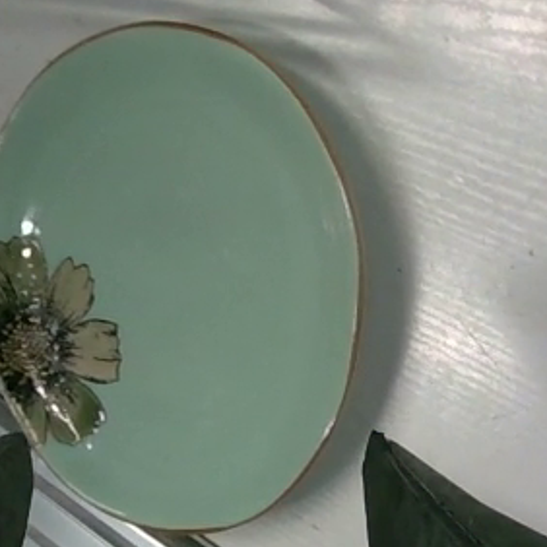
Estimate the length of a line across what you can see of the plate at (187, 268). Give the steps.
Real size ≈ 19.4 cm
Edge pixels: (168, 22), (168, 530)
Size in pixels = 530 - 22 = 508 px
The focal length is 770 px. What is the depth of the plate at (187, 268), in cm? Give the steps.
Distance = focal length * real size / size in pixels = 770 * 19.4 / 508 = 29.4 cm
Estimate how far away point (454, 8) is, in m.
0.24
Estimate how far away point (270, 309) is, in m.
0.28
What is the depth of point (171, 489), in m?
0.31
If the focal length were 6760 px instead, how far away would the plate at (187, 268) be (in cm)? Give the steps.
Distance = focal length * real size / size in pixels = 6760 * 19.4 / 508 = 258.2 cm
